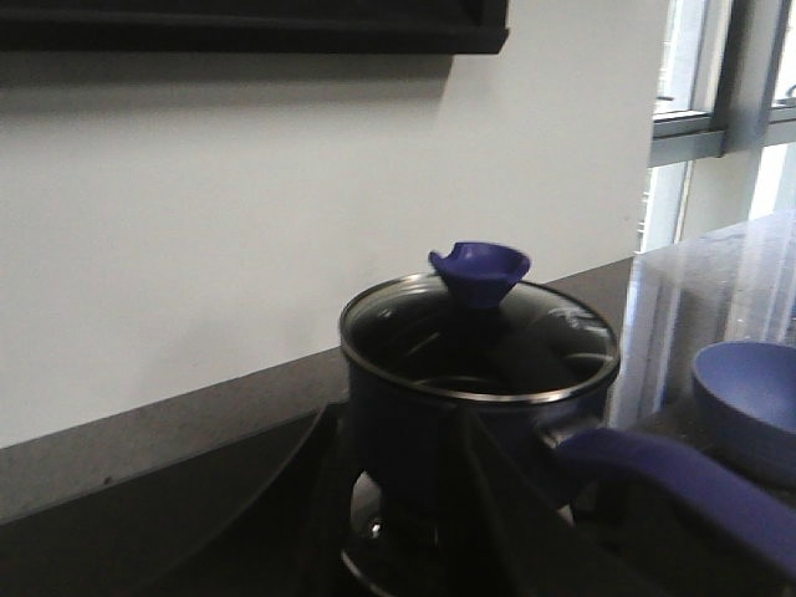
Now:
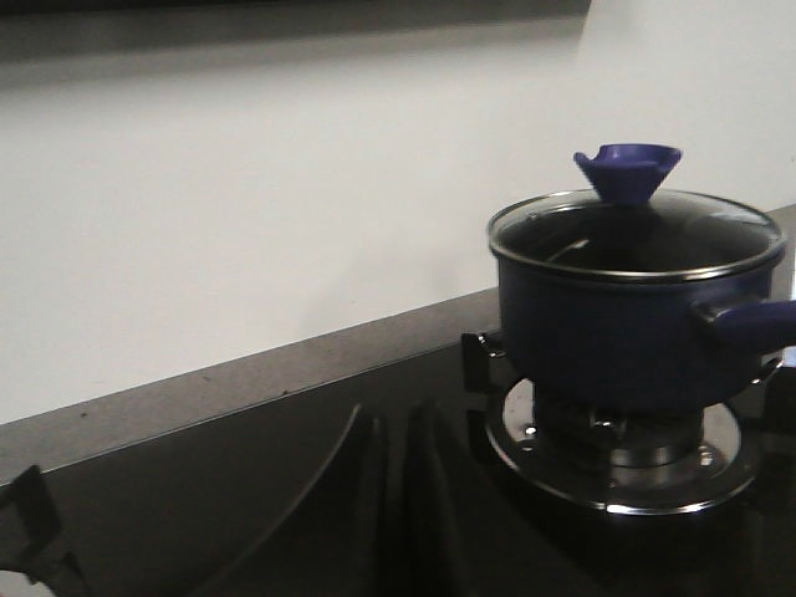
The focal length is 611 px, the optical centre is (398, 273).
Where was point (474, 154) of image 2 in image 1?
[333, 210]
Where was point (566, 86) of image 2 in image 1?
[426, 146]
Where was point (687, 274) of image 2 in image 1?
[532, 398]
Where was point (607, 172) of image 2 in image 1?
[458, 280]
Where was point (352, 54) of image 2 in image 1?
[201, 101]
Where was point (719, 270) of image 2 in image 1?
[562, 393]
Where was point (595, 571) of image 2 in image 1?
out of view
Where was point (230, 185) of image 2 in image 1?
[47, 241]
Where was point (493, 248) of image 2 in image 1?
[344, 346]
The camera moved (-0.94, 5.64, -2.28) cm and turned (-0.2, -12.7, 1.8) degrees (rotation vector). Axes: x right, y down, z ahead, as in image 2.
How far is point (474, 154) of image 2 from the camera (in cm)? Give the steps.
Same point in image 1: (333, 210)
Lens distortion: small
With the camera's turn undone = (333, 210) rotated by (0.2, 12.7, -1.8) degrees = (467, 208)
Parallax in y = 208 - 154 = 54 px
Pixels from centre = 208 - 273 = -65 px
Depth = (focal length * move down - pixels from centre * move ahead) / parallax = (611 * 5.64 - (-65) * (-2.28)) / 54 = (3446.04 - 148.2) / 54 = 3297.84 / 54 = 61.1 cm
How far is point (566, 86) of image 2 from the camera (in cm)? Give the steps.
Same point in image 1: (426, 146)
Lens distortion: small
With the camera's turn undone = (426, 146) rotated by (0.2, 12.7, -1.8) degrees = (561, 136)
Parallax in y = 136 - 86 = 50 px
Pixels from centre = 136 - 273 = -137 px
Depth = (focal length * move down - pixels from centre * move ahead) / parallax = (611 * 5.64 - (-137) * (-2.28)) / 50 = (3446.04 - 312.36) / 50 = 3133.68 / 50 = 62.7 cm
